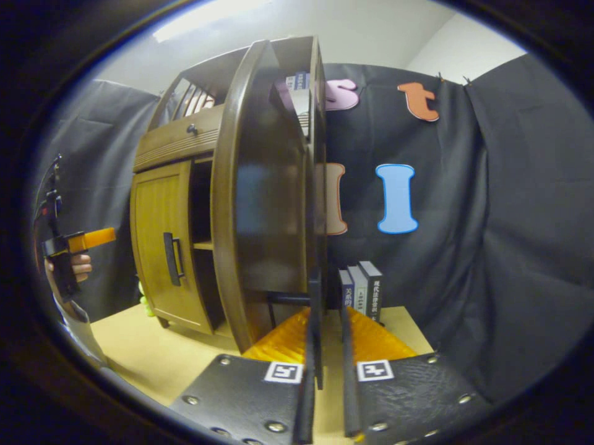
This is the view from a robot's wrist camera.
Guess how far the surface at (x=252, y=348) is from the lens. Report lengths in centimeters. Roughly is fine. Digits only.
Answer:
8
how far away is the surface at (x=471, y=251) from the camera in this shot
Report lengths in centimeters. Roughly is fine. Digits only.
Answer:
61
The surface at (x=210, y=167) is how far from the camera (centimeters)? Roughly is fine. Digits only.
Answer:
46
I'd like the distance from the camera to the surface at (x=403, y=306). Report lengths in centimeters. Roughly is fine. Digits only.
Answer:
69
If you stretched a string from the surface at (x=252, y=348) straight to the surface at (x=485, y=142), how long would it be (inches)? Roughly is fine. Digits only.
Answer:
45
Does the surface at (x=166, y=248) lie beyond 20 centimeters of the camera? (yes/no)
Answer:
yes
